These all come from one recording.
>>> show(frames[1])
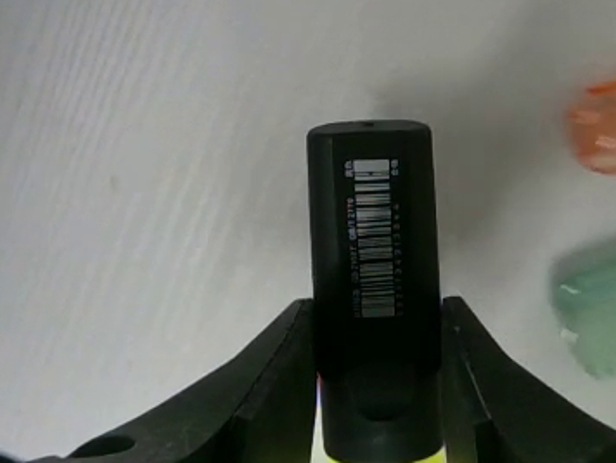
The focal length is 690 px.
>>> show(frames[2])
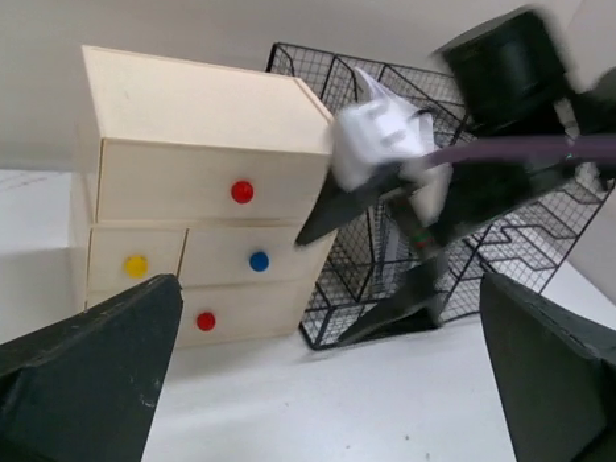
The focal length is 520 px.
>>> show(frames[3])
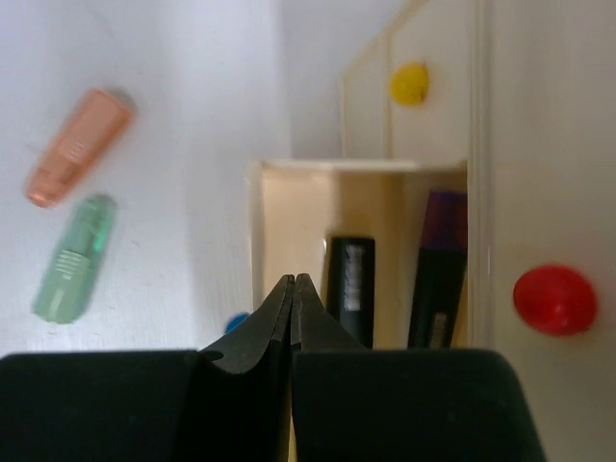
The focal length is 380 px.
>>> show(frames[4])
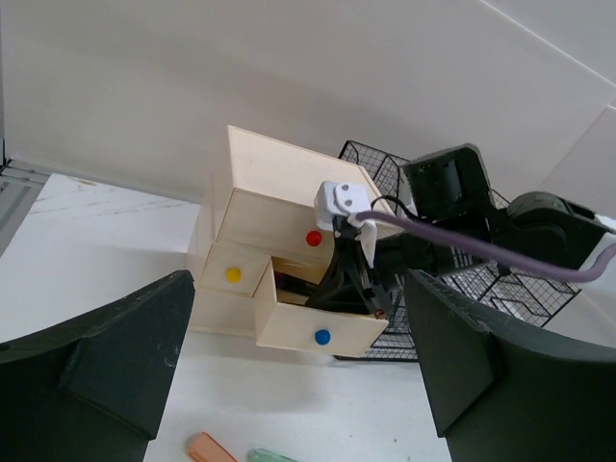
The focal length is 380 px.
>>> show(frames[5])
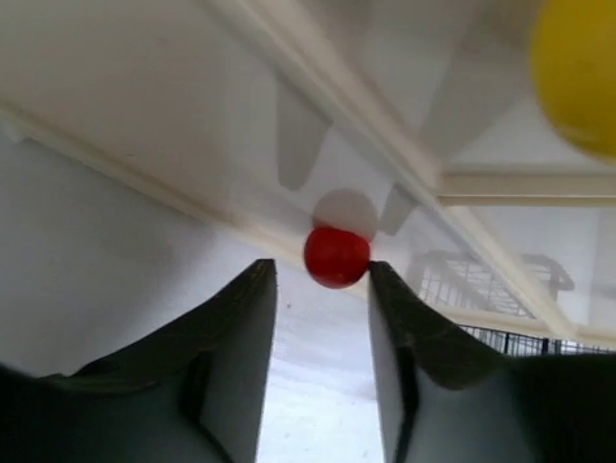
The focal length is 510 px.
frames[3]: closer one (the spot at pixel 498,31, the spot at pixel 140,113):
the spot at pixel 498,31
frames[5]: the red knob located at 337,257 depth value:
13.8 cm
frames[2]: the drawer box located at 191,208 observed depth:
43.7 cm
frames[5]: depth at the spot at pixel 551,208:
8.7 cm
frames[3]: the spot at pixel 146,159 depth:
25.8 cm
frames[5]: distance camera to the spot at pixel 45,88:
9.1 cm
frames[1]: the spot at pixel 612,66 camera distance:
14.1 cm
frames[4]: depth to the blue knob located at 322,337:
46.0 cm
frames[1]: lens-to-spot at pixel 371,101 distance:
15.2 cm
